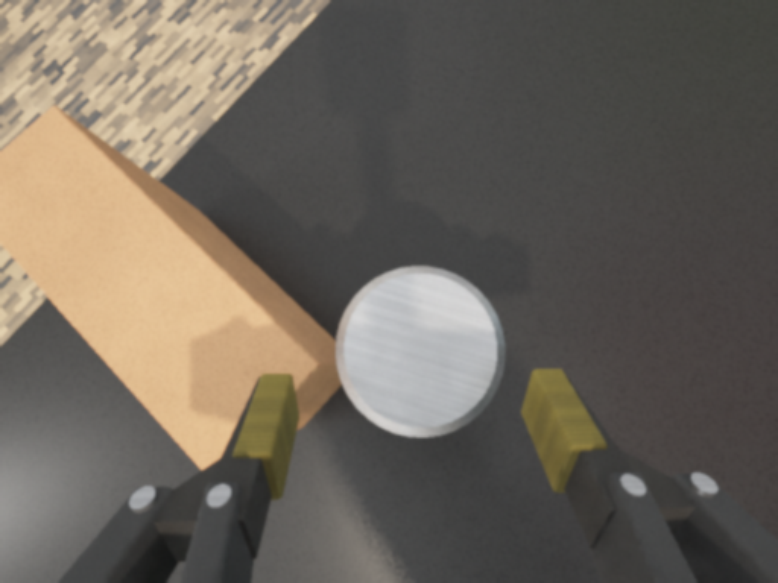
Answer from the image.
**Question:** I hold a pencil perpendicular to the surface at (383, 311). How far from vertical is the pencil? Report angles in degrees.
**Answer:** 0°

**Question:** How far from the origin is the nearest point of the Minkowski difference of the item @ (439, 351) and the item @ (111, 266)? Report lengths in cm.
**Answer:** 0.5cm

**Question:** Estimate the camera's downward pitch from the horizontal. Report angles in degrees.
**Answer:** 79°

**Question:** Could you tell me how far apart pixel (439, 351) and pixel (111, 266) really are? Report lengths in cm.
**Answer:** 13.8cm

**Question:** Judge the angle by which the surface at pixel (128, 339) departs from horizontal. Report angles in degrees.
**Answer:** 0°

